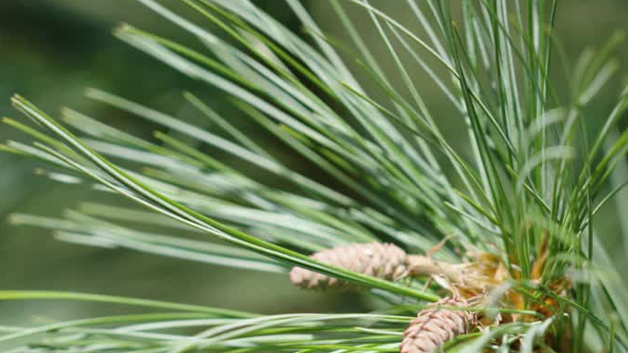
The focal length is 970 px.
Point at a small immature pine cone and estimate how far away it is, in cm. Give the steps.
Pixel: (355, 262)
Opposite edges: (289, 275), (406, 255)
Size in the image = sqrt((406 - 289)^2 + (275 - 255)^2) = 119 px
Actual size: about 2.2 cm
Distance from the camera = focal length * actual size / size in the image = 970 * 2.2 / 119 = 17.9 cm
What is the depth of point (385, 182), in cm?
21.2
